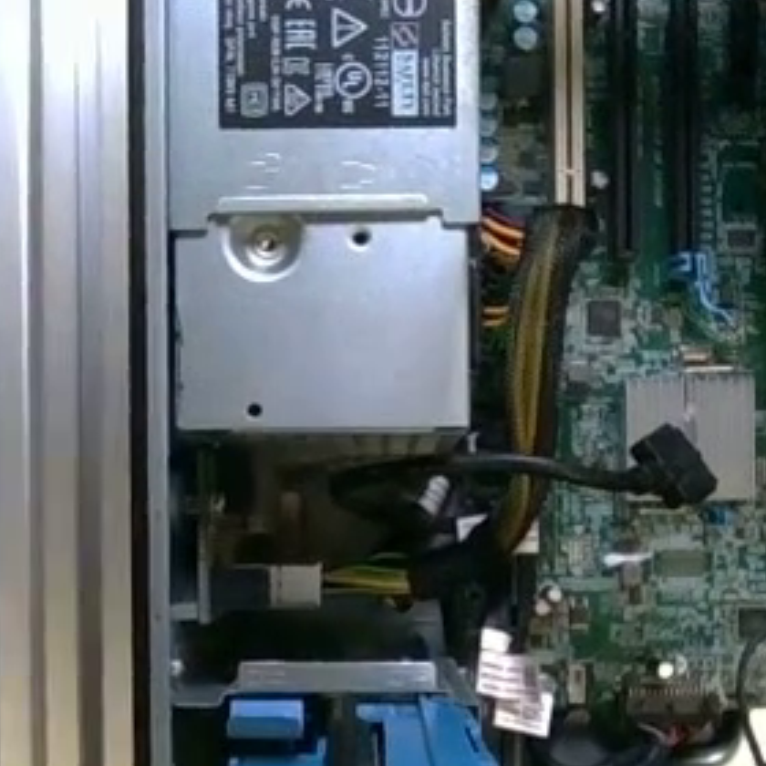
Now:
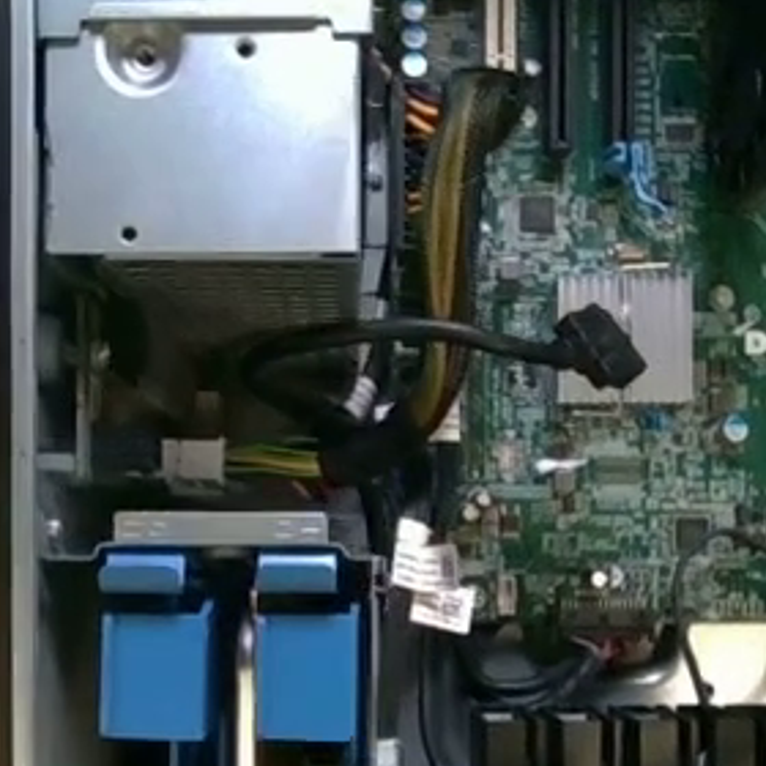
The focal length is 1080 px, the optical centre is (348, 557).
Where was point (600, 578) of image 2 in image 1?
[666, 669]
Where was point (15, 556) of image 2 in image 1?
[153, 706]
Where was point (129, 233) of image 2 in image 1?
[255, 410]
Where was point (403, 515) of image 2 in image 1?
[485, 625]
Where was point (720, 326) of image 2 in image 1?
out of view
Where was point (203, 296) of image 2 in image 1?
[311, 447]
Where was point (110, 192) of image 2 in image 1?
[237, 372]
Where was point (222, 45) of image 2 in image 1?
[340, 233]
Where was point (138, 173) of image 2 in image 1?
[262, 354]
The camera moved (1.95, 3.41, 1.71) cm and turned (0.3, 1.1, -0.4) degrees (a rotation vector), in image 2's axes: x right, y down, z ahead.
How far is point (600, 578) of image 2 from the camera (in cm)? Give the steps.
Match in image 1: (666, 669)
Lens distortion: small
Corrected for the turn = (666, 669) rotated by (-0.3, -1.1, 0.4) degrees = (643, 676)
Disparity in y = 676 − 578 = 98 px
Pixels from centre = 676 − 557 = 119 px
Depth = (focal length × move down − pixels from centre × move ahead) ÷ disparity = (1080 × 3.41 − 119 × 1.71) ÷ 98 = (3682.8 − 203.49) ÷ 98 = 3479.31 ÷ 98 = 35.5 cm
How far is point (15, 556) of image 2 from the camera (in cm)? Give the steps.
Match in image 1: (153, 706)
Lens distortion: small
Corrected for the turn = (153, 706) rotated by (-0.3, -1.1, 0.4) degrees = (130, 711)
Disparity in y = 711 − 556 = 155 px
Pixels from centre = 711 − 557 = 154 px
Depth = (focal length × move down − pixels from centre × move ahead) ÷ disparity = (1080 × 3.41 − 154 × 1.71) ÷ 155 = (3682.8 − 263.34) ÷ 155 = 3419.46 ÷ 155 = 22.1 cm
